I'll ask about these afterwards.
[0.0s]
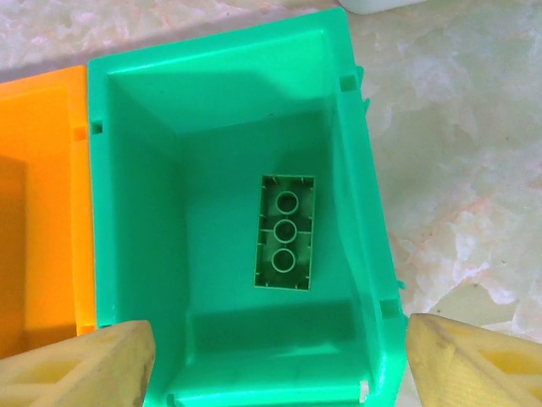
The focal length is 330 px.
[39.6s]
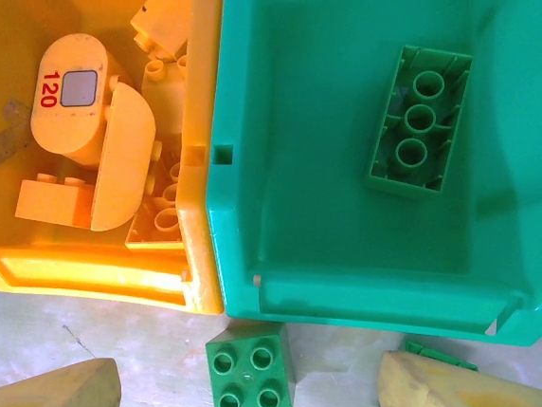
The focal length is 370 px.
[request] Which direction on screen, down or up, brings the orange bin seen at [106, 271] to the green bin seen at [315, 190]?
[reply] Up.
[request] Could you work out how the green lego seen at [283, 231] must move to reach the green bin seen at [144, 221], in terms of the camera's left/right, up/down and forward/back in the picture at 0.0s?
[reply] Left by 7.2 cm, up by 0.7 cm and back by 1.8 cm.
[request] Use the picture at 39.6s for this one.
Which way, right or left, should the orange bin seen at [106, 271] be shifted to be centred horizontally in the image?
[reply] Right.
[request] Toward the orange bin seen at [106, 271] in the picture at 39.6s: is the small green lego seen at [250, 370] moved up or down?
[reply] Up.
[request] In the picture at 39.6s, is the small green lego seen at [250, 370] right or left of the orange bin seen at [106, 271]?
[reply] Right.
